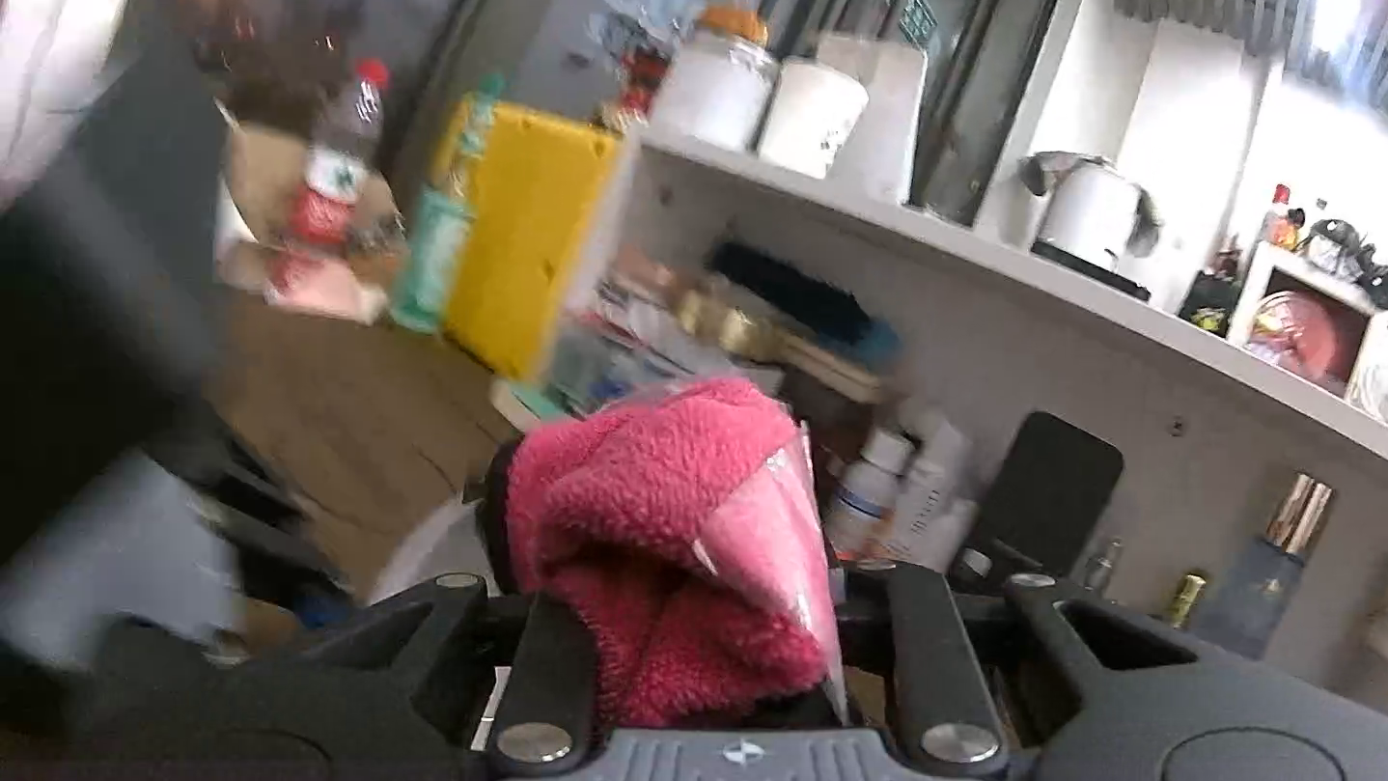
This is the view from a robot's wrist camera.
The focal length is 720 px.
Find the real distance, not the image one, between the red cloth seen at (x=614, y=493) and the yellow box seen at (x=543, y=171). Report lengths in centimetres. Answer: I get 53 centimetres.
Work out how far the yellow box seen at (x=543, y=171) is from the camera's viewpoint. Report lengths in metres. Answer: Maybe 0.56 metres.
